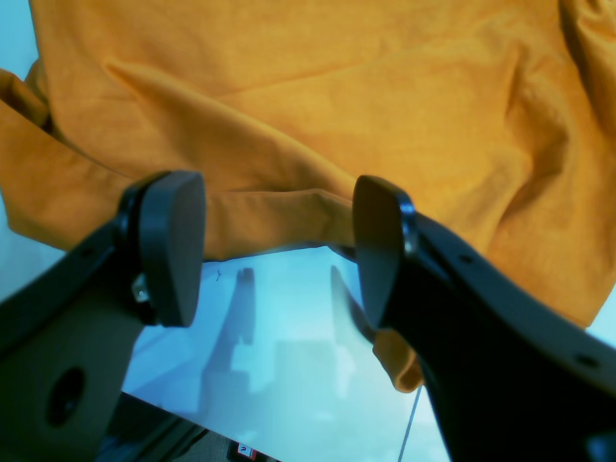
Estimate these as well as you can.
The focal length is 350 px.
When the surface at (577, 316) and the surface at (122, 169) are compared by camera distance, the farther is the surface at (122, 169).
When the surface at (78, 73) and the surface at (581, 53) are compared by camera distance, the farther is the surface at (78, 73).
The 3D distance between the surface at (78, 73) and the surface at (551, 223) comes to 34 centimeters.
